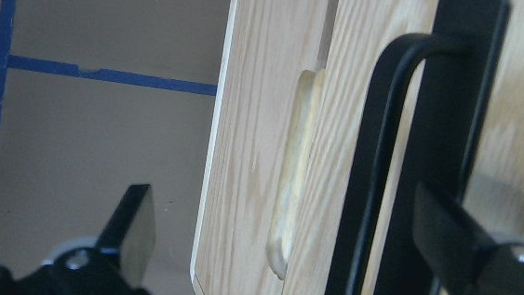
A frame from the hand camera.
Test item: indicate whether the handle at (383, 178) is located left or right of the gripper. Right
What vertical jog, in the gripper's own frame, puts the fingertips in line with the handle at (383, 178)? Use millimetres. Up: 13 mm
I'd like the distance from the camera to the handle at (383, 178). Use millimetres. 144 mm
